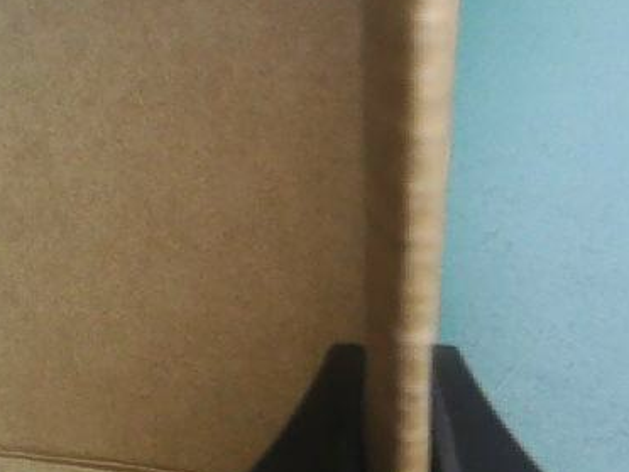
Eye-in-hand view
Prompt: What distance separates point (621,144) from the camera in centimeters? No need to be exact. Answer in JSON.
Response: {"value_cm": 38}

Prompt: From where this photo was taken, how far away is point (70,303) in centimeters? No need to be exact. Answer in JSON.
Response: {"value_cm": 18}

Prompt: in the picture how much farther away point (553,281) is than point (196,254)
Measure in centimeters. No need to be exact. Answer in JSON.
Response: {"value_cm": 20}

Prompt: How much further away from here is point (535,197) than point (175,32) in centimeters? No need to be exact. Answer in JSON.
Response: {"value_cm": 22}

